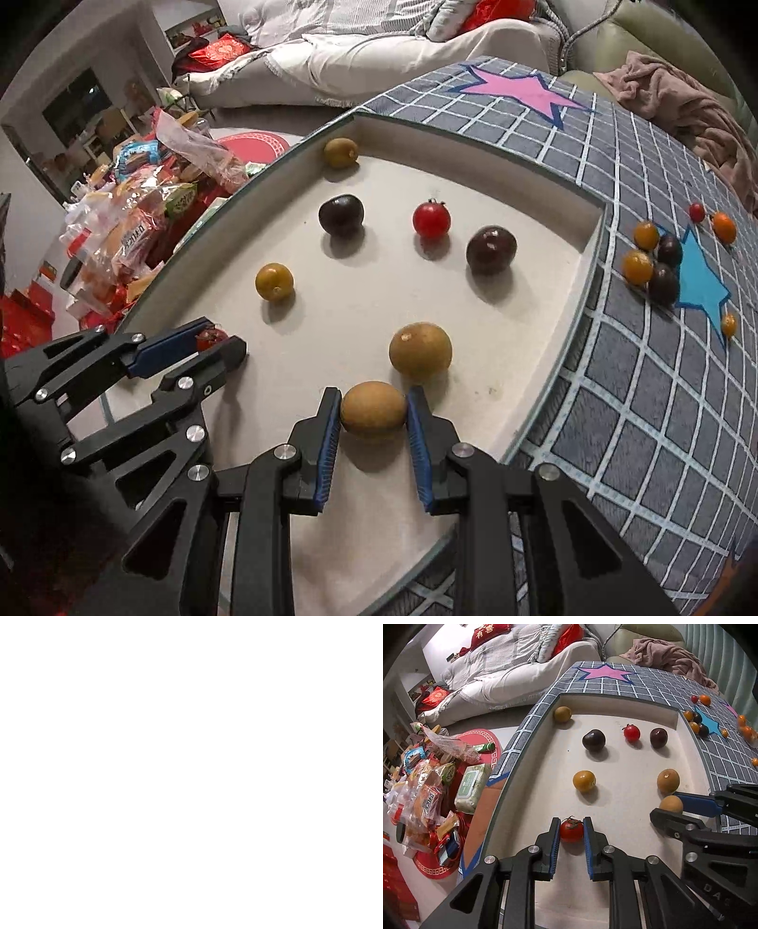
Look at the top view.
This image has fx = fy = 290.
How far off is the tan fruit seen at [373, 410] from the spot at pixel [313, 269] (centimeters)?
10 centimeters
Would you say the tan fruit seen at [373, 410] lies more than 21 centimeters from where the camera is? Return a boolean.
false
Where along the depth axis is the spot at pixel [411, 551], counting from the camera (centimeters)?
10 centimeters
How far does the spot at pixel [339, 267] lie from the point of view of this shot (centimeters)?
17 centimeters
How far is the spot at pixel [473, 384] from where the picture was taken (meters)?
0.13 meters
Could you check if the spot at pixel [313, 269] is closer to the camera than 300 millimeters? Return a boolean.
true
